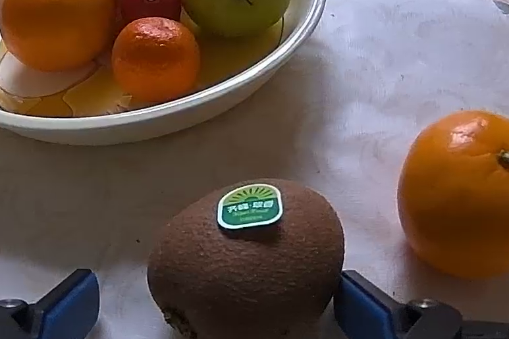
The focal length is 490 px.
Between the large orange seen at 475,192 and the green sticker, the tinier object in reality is the green sticker.
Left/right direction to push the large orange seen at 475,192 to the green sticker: left.
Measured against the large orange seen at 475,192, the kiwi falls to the left in the image.
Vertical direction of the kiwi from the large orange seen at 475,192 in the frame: down
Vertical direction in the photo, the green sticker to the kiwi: down.
